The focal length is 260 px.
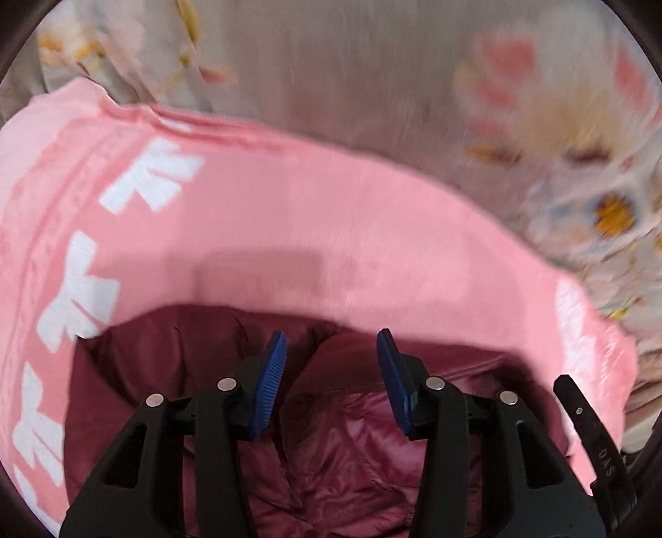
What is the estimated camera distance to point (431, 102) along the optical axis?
0.485ft

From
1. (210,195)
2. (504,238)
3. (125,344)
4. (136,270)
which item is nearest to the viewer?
(125,344)

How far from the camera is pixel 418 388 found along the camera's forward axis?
0.244 feet

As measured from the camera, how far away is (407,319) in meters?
0.184

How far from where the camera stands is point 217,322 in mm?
143

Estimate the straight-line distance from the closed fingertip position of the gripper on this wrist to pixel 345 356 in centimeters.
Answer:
2.0

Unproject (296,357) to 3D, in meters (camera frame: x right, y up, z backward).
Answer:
(-0.021, -0.055, -0.151)

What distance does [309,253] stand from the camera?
188 mm

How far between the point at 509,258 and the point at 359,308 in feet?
0.669

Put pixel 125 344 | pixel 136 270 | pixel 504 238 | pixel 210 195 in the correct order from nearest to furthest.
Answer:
pixel 125 344
pixel 136 270
pixel 210 195
pixel 504 238

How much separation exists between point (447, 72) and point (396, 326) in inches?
7.32

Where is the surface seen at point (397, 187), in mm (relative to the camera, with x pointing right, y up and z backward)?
(64, 77, -229)

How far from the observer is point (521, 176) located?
0.589 ft

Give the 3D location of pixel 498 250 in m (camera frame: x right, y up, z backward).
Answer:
(0.189, 0.020, -0.241)

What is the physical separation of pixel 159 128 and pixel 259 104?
5.06 inches

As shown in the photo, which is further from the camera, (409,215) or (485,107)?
(409,215)

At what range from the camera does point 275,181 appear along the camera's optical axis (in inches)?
8.52

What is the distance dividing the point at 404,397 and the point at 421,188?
0.705 feet

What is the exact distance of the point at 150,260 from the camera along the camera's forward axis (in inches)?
6.57

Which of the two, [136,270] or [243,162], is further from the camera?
[243,162]

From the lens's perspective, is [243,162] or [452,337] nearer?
[452,337]

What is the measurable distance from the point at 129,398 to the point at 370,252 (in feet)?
0.680

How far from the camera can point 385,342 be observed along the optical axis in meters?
0.103

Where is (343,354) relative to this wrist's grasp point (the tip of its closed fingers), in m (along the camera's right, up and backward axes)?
(0.008, -0.015, -0.010)

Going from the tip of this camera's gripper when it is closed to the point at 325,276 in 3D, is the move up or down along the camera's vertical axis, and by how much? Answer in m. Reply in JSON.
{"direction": "up", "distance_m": 0.029}

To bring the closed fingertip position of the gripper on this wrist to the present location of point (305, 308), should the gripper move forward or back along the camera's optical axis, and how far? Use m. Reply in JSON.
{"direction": "forward", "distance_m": 0.046}

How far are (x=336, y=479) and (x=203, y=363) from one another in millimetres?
108
